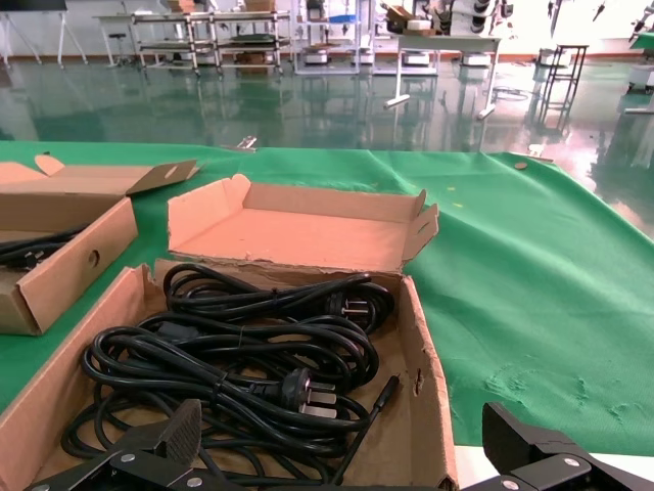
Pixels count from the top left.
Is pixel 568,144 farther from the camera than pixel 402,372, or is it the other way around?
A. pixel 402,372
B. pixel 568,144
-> B
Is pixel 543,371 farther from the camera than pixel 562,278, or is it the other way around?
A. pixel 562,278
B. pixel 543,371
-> A
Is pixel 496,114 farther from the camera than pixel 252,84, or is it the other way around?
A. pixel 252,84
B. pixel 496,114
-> A
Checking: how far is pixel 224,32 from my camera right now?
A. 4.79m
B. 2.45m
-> A
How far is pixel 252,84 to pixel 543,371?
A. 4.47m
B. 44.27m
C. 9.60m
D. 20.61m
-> A
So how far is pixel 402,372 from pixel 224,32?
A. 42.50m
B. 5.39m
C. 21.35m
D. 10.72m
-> B
